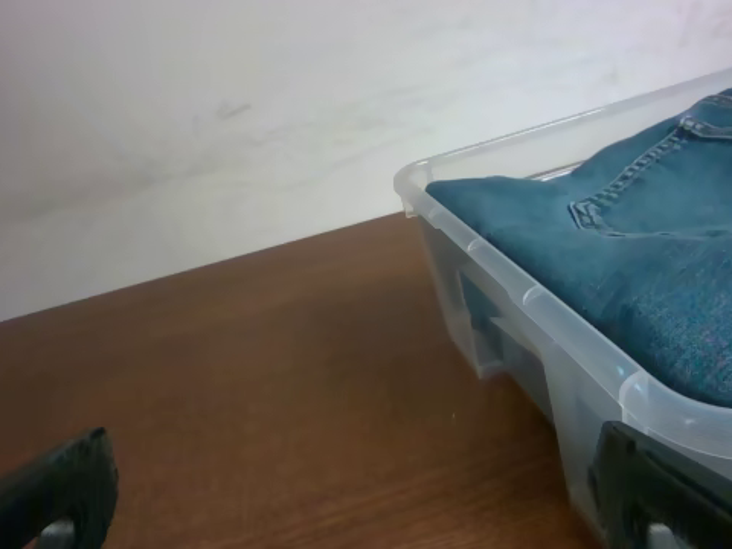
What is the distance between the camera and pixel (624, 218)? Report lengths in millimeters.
306 millimeters, roughly.
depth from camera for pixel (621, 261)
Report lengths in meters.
0.22 meters.
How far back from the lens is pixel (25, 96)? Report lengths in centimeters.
52 centimeters.
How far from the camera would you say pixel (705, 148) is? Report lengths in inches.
Approximately 13 inches.
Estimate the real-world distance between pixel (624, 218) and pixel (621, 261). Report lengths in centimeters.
roughly 10 centimeters
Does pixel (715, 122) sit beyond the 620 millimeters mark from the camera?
no
